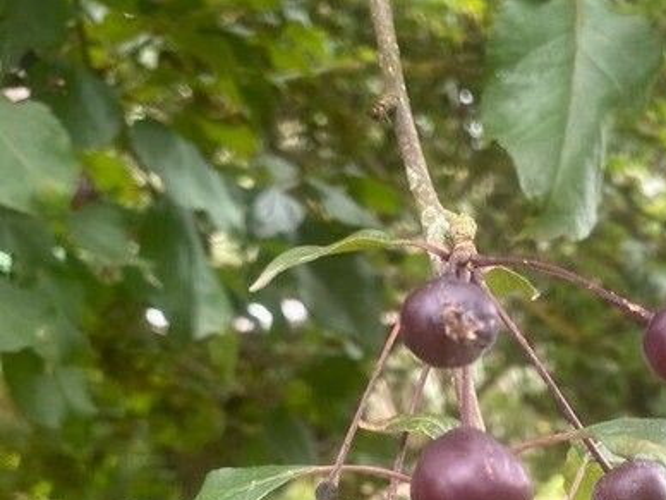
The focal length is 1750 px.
> How far does the fruit stalk at (548, 380) lie from the point of view of this shot?
About 0.255 metres.
> Is the dark purple fruit at (471, 490) more than 0.1 metres from where the picture was taken? (yes/no)
Yes.
> Depth reading at the cluster of berries at (481, 463)?
About 0.234 metres.
